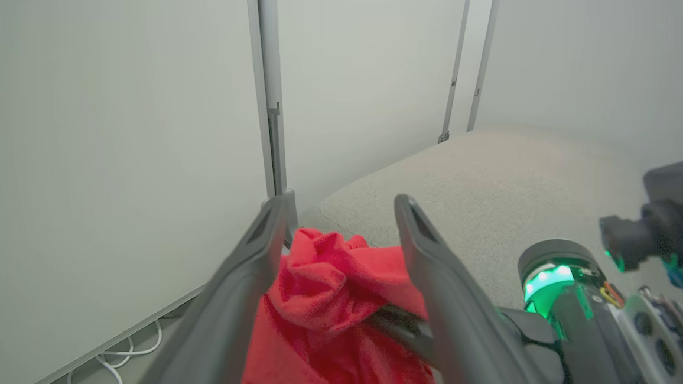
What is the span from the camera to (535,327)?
0.120 m

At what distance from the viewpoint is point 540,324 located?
12.2cm

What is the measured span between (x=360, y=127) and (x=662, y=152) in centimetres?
107.9

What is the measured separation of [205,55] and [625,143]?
4.634 feet

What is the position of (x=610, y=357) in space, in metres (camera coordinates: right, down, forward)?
(0.101, 0.063, 0.102)

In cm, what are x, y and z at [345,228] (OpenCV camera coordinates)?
(0.9, 6.8, 54.4)

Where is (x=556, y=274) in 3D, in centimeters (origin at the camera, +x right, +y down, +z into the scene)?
(11.6, 4.5, 15.1)

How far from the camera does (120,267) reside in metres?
0.592

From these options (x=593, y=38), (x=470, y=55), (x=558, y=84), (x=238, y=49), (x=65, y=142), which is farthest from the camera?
(x=470, y=55)

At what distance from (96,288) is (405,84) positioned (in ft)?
3.681

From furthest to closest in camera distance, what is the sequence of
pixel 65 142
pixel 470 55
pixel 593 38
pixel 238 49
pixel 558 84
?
pixel 470 55 → pixel 558 84 → pixel 593 38 → pixel 238 49 → pixel 65 142

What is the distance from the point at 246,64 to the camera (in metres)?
0.654

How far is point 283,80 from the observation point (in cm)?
73.6

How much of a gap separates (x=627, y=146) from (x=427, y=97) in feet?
2.559

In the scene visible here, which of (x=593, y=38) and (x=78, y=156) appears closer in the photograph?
(x=78, y=156)

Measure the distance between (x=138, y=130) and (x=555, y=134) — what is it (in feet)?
4.169

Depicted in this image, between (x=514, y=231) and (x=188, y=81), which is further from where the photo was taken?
(x=188, y=81)

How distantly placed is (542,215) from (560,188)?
153 millimetres

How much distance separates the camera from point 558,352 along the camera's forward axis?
11.8 centimetres

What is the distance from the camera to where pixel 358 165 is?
1.111 meters

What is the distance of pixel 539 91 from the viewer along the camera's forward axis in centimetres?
117.6

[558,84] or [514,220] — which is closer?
[514,220]

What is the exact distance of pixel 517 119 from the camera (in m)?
1.284
